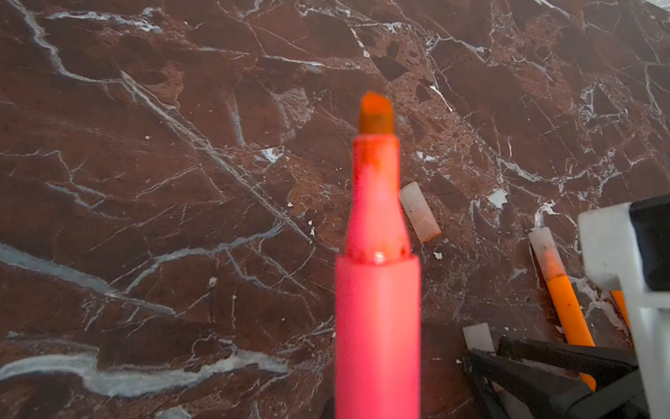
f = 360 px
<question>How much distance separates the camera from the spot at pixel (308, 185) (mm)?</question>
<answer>232 mm</answer>
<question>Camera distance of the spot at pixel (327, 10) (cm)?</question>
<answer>29.7 cm</answer>
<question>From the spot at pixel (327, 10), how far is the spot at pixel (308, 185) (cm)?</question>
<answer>15.1 cm</answer>
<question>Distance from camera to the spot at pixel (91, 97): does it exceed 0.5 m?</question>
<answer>No</answer>
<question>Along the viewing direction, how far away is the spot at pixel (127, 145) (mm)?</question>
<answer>211 mm</answer>
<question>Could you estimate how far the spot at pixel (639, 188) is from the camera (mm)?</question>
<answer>336 mm</answer>
